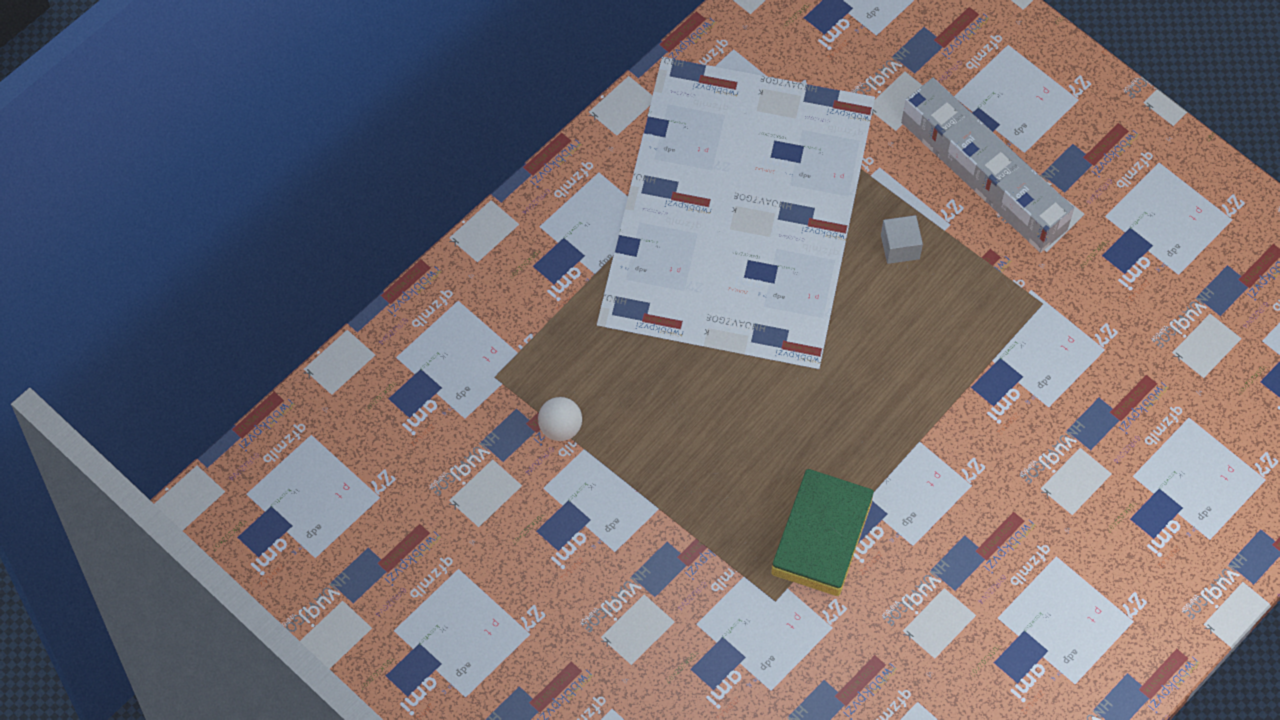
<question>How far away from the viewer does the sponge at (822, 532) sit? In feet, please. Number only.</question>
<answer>8.7</answer>
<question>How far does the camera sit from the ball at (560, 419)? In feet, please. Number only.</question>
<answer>8.8</answer>
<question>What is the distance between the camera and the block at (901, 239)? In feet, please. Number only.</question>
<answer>9.1</answer>
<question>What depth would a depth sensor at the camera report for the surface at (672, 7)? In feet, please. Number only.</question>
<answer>11.1</answer>
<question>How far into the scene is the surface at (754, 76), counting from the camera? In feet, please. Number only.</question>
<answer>9.4</answer>
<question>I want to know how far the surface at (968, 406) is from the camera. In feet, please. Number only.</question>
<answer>8.9</answer>
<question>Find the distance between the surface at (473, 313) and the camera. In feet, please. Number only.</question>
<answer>9.1</answer>
